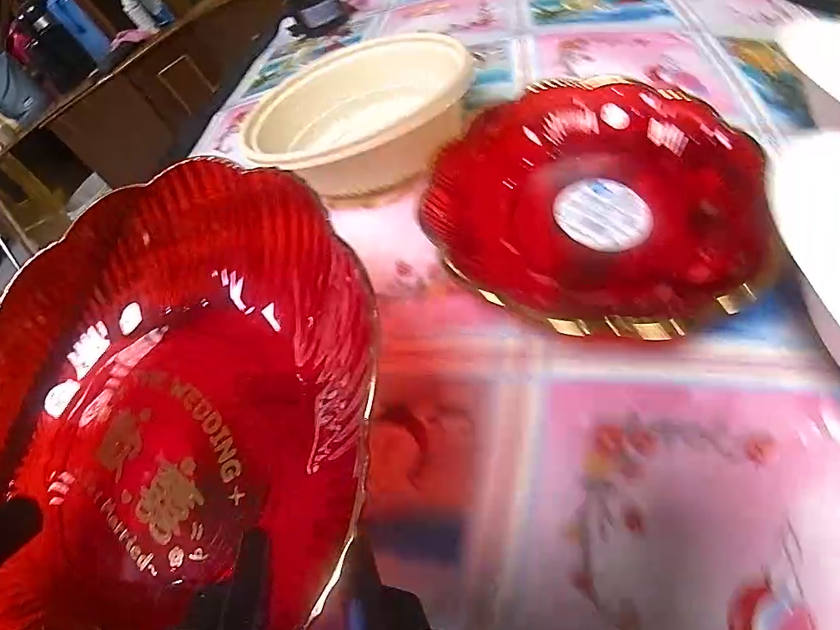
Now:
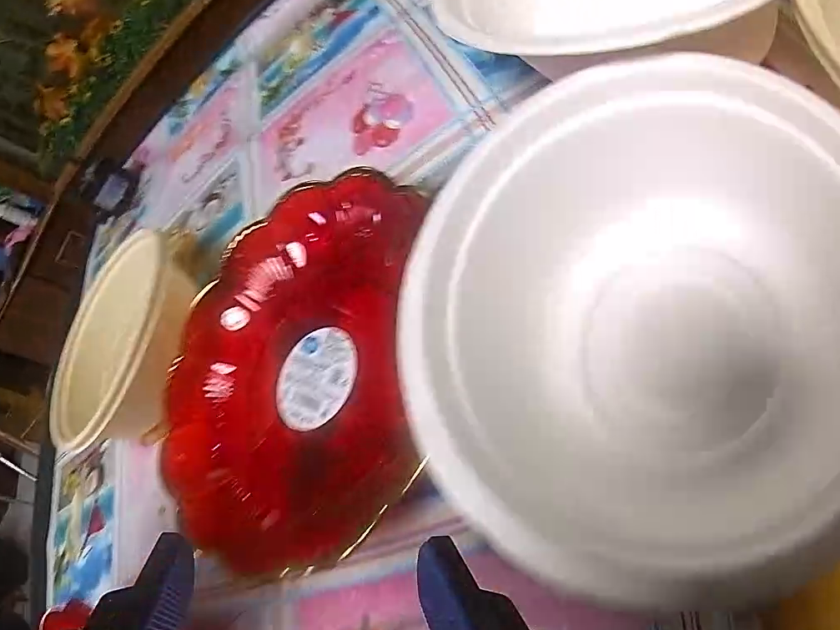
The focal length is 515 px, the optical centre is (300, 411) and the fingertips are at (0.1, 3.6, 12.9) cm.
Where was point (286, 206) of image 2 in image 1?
[611, 89]
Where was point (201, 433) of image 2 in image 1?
[478, 197]
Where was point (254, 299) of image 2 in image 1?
[554, 132]
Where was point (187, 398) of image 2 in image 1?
[466, 168]
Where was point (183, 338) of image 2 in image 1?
[468, 128]
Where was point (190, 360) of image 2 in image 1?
[477, 143]
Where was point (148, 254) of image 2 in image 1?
[448, 50]
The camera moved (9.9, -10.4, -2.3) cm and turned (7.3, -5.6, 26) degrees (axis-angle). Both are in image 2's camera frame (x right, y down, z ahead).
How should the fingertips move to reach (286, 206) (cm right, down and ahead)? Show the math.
In image 1: (611, 89)
Lens distortion: too large to triangulate
Estimated depth ~ 21.0 cm
Right of the camera ~ -0.6 cm
Down from the camera ~ -8.9 cm
Offset = (right, down, depth) - fingertips = (-0.6, -8.9, 21.0) - (0.1, 3.6, 12.9) = (-0.7, -12.5, 8.1) cm
Between the fingers? no
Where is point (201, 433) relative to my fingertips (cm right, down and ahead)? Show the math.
In image 1: (478, 197)
Lens distortion: too large to triangulate
Estimated depth ~ 23.3 cm
Right of the camera = (x - centre x) * depth / focal length = (201 - 300) * 23.3 / 515 = -4.5 cm
Down from the camera = (y - centre y) * depth / focal length = (433 - 411) * 23.3 / 515 = 1.0 cm
Offset = (right, down, depth) - fingertips = (-4.5, 1.0, 23.3) - (0.1, 3.6, 12.9) = (-4.6, -2.6, 10.4) cm
Between the fingers? no
